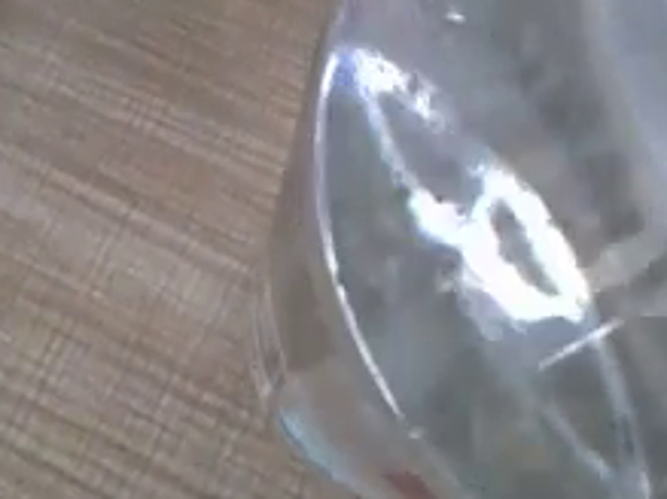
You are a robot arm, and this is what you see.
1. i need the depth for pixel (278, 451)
About 0.229 metres.
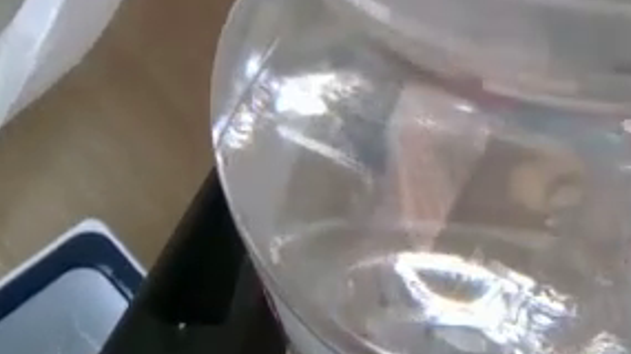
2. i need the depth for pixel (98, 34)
About 0.449 metres.
